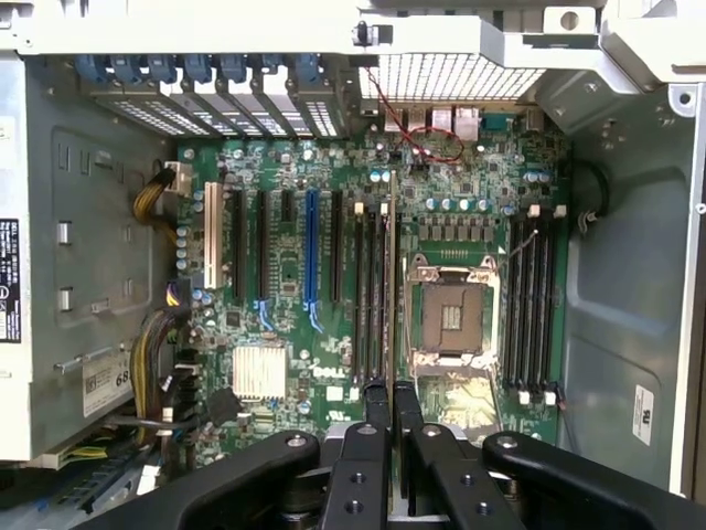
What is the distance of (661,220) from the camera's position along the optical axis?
0.754ft

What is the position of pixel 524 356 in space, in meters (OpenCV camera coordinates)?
(0.140, 0.070, 0.353)

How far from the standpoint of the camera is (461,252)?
0.352 metres

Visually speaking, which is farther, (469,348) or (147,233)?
(469,348)

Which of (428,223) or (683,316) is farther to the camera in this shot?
(428,223)

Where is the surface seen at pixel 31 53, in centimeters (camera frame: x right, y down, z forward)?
(-15.6, -10.5, 20.9)

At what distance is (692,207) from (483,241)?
0.160 metres

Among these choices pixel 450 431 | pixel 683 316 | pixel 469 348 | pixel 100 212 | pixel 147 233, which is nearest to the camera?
pixel 450 431

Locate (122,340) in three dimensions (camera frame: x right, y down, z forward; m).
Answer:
(-0.163, 0.050, 0.307)

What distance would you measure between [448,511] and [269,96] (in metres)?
0.238

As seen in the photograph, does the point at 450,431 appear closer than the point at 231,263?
Yes

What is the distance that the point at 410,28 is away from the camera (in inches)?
7.86

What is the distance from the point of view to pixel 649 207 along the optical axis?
24.3cm

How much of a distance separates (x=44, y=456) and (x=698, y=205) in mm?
414

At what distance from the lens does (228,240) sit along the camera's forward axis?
36.3 cm

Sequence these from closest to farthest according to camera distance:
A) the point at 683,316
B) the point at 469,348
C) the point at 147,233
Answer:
the point at 683,316
the point at 147,233
the point at 469,348

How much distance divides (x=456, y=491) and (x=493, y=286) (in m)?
0.289

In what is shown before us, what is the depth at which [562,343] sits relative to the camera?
350 millimetres

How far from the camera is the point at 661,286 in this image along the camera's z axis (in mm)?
229

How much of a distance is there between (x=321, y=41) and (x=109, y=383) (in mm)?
256

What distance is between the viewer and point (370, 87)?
0.958 ft

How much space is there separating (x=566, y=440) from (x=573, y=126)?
0.774 feet

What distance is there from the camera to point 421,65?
9.93 inches
